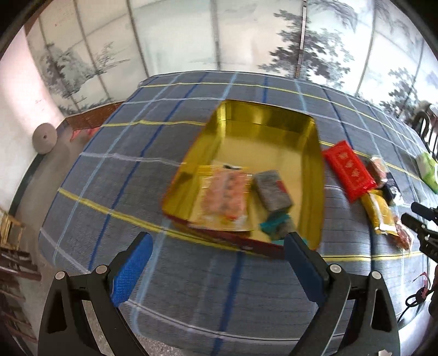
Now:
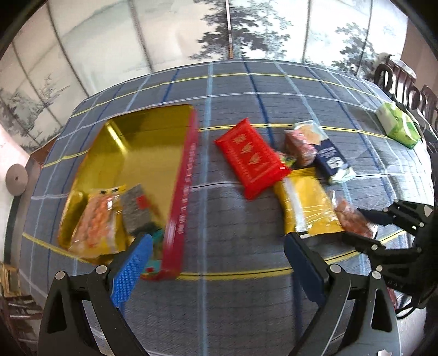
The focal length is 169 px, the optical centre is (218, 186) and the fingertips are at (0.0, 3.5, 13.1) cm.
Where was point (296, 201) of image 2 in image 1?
[378, 209]
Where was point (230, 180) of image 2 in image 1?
[338, 185]
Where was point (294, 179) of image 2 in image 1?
[374, 195]
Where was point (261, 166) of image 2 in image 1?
[360, 179]
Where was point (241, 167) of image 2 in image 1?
[346, 177]
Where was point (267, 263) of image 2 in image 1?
[361, 250]
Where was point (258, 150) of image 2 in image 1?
[357, 167]
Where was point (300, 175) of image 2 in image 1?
[376, 194]
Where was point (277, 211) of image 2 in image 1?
[362, 215]
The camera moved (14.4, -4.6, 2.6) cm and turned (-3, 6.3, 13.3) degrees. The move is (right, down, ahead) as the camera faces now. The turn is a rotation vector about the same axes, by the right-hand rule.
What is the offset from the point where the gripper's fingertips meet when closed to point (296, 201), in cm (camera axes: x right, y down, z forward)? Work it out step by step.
Same point in image 1: (378, 209)
Lens distortion: too large to triangulate
Depth: about 17.0 cm
Right of the camera: about 8.5 cm
Down from the camera: about 1.6 cm
Offset = (right, down, depth) - fingertips = (8.5, 1.6, 17.0) - (0.0, 3.5, 13.1) = (8.5, -1.9, 3.9) cm
Would closing now pinch that exact spot? no
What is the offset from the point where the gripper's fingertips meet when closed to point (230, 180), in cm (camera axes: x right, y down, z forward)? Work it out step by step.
Same point in image 1: (338, 185)
Lens distortion: too large to triangulate
Depth: about 21.7 cm
Right of the camera = (x - centre x) * depth / focal length = (230 - 218) * 21.7 / 169 = 1.5 cm
Down from the camera = (y - centre y) * depth / focal length = (180 - 186) * 21.7 / 169 = -0.8 cm
Offset = (right, down, depth) - fingertips = (1.5, -0.8, 21.7) - (0.0, 3.5, 13.1) = (1.5, -4.3, 8.6) cm
Would closing now pinch that exact spot? no
